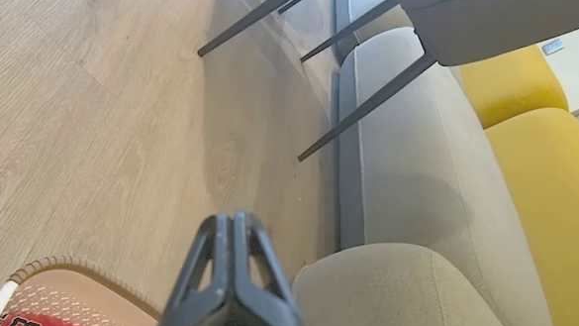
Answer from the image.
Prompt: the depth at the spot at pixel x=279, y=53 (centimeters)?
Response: 147.9 centimeters.

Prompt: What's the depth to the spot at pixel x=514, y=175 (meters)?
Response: 1.872 meters.

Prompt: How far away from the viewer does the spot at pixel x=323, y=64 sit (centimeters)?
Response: 177.3 centimeters.

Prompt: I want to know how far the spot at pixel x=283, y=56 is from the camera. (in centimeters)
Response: 149.3 centimeters.

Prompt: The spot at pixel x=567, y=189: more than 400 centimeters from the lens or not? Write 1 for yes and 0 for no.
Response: 0

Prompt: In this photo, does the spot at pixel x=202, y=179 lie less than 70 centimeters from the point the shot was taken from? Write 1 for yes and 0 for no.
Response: 0

